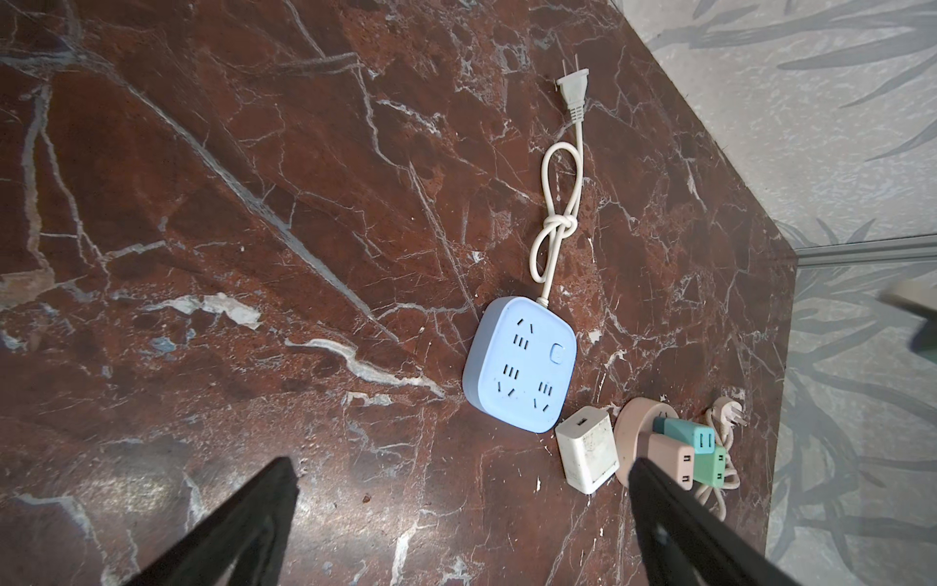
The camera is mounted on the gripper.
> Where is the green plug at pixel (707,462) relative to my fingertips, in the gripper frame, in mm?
right 268, down 230, forward 179
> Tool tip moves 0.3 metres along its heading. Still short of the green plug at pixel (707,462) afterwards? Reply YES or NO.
NO
